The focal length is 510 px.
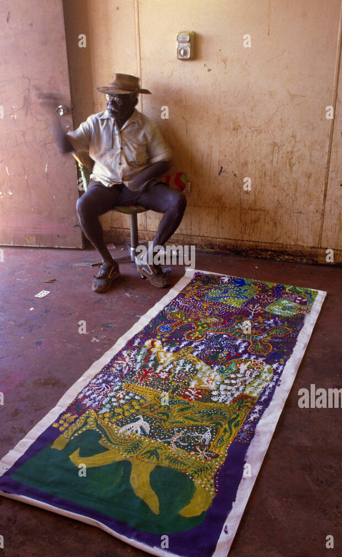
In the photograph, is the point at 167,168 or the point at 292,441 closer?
the point at 292,441

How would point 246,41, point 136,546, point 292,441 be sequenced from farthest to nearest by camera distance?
point 246,41
point 292,441
point 136,546

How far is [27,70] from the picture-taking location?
4131 millimetres

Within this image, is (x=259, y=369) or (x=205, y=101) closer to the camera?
(x=259, y=369)

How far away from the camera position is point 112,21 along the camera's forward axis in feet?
13.4

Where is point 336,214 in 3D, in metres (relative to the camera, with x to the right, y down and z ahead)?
(1.32, -0.51, 4.06)

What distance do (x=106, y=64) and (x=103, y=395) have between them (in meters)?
2.86

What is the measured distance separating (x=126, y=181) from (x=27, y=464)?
2.33 m

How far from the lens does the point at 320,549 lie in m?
1.87

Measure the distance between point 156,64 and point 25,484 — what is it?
10.8 feet

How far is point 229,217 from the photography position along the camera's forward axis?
14.3 feet

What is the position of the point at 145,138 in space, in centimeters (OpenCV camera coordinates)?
(-19, -108, 392)

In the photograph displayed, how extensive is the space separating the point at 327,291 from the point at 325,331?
2.00 feet

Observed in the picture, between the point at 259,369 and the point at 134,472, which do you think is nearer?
the point at 134,472

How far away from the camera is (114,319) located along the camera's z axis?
11.3ft

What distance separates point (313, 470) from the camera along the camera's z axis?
7.23ft

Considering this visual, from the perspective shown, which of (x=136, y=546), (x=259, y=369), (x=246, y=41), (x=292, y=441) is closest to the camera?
(x=136, y=546)

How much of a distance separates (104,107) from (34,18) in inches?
33.3

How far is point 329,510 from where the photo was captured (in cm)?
202

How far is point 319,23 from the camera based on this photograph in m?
3.63

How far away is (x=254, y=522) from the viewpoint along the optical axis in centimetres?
198

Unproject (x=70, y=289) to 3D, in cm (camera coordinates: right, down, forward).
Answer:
(-77, 9, 386)

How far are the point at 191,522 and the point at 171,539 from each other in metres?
0.11
